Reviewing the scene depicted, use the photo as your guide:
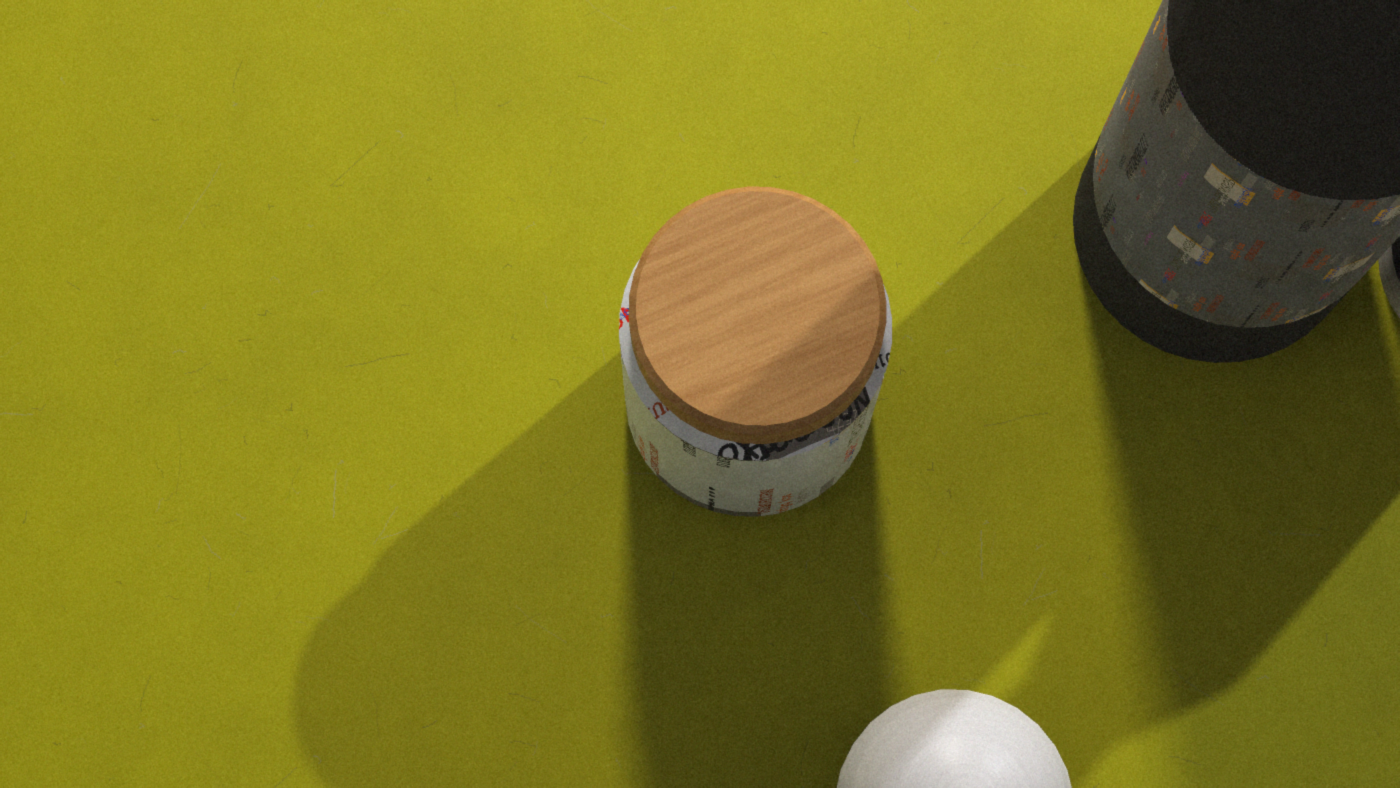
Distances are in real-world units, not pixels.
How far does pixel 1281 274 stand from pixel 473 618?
10.05 inches

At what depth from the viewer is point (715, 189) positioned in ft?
2.54

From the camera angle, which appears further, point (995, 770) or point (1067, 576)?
point (1067, 576)

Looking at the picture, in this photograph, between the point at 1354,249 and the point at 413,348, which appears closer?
the point at 1354,249

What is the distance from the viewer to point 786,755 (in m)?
0.73

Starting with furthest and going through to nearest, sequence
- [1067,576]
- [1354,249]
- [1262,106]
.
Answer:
1. [1067,576]
2. [1354,249]
3. [1262,106]

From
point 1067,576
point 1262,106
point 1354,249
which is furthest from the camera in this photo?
point 1067,576

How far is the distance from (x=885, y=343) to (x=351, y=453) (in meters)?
0.18

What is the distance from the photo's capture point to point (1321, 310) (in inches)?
28.60

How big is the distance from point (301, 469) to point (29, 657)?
0.10 m

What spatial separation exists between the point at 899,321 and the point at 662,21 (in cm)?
12.3

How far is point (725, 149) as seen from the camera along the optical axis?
778 millimetres

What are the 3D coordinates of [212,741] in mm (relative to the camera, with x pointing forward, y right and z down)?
(731, -143, 102)

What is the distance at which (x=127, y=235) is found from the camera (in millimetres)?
770

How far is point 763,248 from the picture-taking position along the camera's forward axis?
2.175ft

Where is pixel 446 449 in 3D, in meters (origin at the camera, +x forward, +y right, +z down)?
(0.754, -0.077, 0.017)

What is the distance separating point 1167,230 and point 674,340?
0.14m

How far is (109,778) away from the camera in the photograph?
0.73 meters

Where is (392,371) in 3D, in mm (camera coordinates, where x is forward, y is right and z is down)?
(759, -94, -7)

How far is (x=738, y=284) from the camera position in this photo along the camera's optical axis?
26.01 inches

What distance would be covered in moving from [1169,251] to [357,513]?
0.828 feet

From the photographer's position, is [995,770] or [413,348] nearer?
[995,770]

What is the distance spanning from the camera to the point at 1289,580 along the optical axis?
745mm
